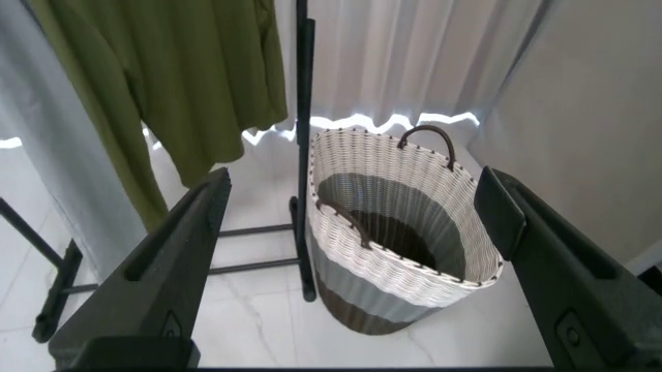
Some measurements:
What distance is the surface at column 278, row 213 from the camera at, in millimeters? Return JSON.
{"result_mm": 1257}

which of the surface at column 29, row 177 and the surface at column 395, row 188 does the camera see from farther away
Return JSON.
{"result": "surface at column 29, row 177"}

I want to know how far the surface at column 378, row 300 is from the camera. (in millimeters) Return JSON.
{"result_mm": 783}

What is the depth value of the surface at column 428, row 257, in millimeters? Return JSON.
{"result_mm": 983}

